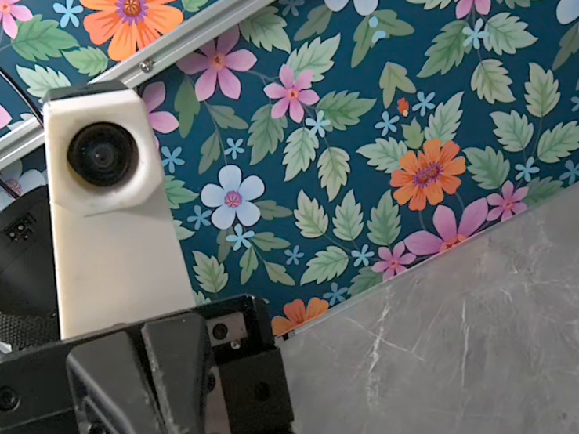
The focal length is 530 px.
- How far do you reckon the point at (429, 113) is from the point at (201, 112), in centimeters? Digits only.
= 30.2
- What distance separates the point at (63, 414) from the camera, in centimeters? Digits only.
= 16.2
- Of the point at (429, 113) and the point at (200, 430), which is a longer way from the camera?
= point at (429, 113)
- Farther one, the point at (201, 112) or the point at (99, 214)?
= point at (201, 112)
